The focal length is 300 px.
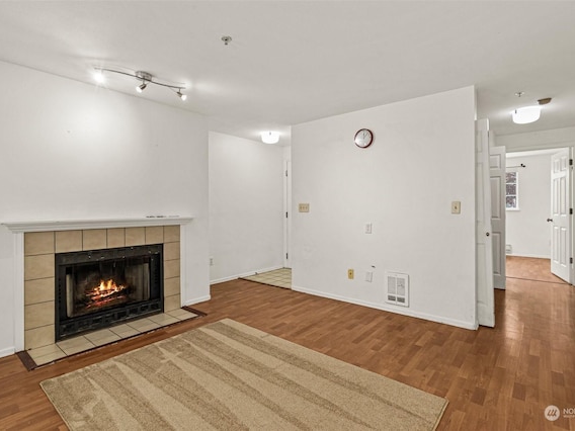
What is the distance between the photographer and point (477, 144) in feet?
10.4

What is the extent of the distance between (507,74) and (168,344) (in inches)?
160

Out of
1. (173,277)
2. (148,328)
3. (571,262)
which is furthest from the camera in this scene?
(571,262)

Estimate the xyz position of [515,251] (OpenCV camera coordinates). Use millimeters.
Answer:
(5906, 929, 7719)

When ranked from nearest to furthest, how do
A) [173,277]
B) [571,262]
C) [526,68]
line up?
[526,68], [173,277], [571,262]

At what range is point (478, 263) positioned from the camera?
3222mm

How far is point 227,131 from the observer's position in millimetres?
5111

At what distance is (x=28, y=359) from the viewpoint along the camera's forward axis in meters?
2.62

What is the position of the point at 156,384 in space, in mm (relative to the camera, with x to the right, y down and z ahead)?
(-938, 1216, 2212)

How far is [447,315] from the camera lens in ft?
10.8

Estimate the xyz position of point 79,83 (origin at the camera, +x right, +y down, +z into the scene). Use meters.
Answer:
(-2.09, -1.33, 3.12)

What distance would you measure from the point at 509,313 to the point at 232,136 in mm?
4856

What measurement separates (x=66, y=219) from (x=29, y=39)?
5.10 feet

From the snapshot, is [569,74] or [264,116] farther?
[264,116]

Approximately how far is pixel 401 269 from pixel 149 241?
3.02 meters

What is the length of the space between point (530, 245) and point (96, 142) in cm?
931

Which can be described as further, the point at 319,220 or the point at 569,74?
the point at 319,220

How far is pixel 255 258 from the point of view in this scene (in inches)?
231

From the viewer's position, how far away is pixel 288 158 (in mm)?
6361

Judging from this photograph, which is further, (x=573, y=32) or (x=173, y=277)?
(x=173, y=277)

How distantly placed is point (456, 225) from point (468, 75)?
4.86 feet

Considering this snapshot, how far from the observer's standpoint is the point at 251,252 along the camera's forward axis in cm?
579

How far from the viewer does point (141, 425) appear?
5.93 feet
